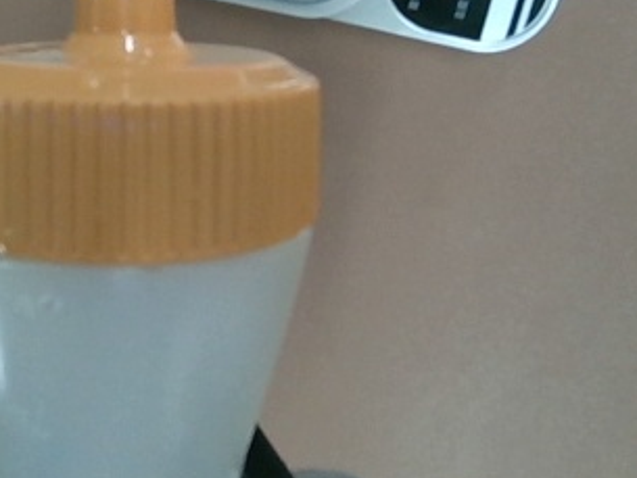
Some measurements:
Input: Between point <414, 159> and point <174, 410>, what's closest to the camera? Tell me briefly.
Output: That's point <174, 410>.
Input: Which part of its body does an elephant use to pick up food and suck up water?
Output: An elephant uses its trunk to pick up food and suck up water.
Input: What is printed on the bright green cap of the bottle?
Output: The cap is orange, not green, and no print is visible on it.
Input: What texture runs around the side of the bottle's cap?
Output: The side of the cap has fine vertical ridges.
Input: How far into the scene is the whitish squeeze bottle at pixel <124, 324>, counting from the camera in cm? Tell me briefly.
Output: Roughly 9.2 cm from the viewpoint.
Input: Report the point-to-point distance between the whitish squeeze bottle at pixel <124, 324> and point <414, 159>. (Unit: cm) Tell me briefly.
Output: 21.7 cm
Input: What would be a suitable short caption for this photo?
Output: A close-up of a squeeze bottle with a colored cap against a plain brownish surface.
